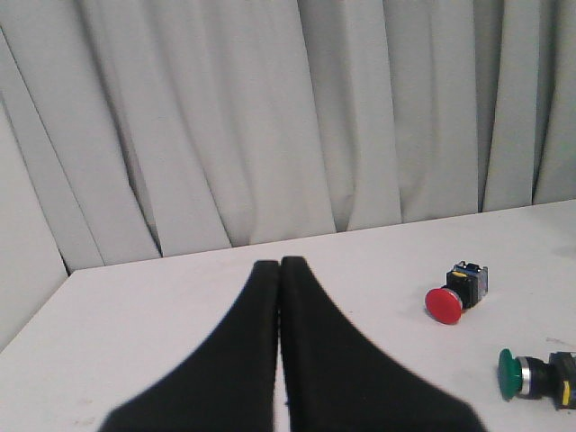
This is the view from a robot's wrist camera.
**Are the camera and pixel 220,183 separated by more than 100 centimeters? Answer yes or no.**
no

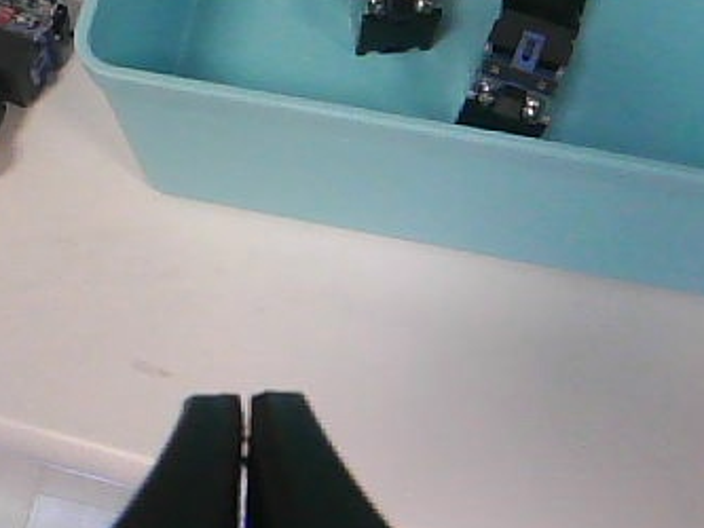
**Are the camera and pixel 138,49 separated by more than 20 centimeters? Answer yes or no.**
yes

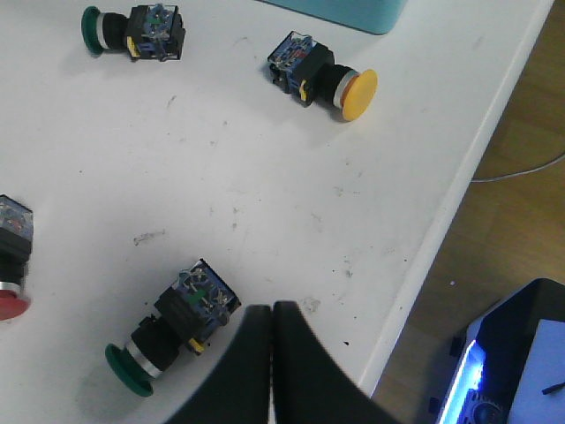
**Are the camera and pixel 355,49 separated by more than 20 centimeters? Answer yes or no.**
yes

